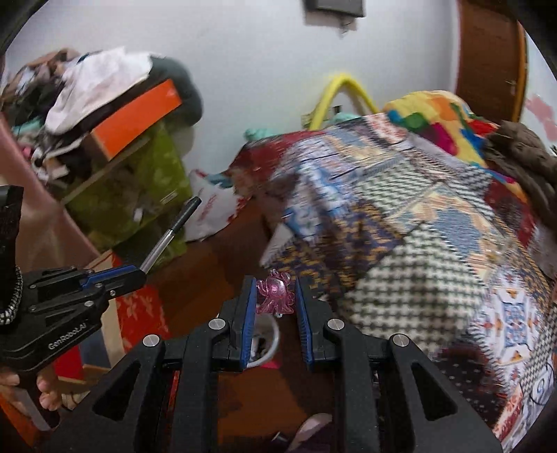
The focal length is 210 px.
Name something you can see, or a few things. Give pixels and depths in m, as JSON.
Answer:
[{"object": "small pink translucent plastic trinket", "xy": [275, 294], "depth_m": 0.119}, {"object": "pen", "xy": [171, 232], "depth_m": 0.191}]

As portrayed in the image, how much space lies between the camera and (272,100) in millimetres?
1031

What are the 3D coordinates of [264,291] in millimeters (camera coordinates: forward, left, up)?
(121, 4, -35)

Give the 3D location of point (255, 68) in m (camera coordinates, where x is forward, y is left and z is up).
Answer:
(0.862, 0.084, 0.821)

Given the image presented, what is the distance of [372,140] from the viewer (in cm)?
53.8

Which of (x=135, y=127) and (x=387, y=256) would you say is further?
(x=135, y=127)

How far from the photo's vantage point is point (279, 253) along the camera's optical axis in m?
0.433

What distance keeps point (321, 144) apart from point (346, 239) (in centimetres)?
23.2

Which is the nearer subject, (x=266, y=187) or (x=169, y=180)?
(x=266, y=187)

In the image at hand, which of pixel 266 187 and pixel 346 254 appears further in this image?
pixel 266 187

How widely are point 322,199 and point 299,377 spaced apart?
56.3 cm

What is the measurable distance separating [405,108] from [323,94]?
649mm

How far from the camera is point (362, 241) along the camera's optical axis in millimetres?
344

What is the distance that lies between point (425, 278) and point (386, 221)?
0.126 meters

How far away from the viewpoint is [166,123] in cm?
78.8

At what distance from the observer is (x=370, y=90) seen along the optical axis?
3.980 feet

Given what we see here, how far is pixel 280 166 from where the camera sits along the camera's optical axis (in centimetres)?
46.3

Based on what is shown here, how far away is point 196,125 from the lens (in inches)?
37.42
